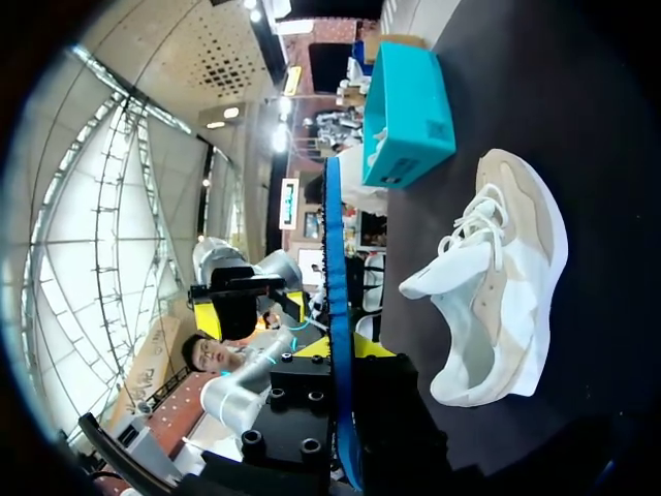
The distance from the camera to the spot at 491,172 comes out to 18.1 cm.
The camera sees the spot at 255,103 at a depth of 501.1 cm.
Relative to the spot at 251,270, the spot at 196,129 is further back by 453.5 cm.
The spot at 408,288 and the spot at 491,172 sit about 15.5 cm from each other.
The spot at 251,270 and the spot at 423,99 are 44.0 cm apart.
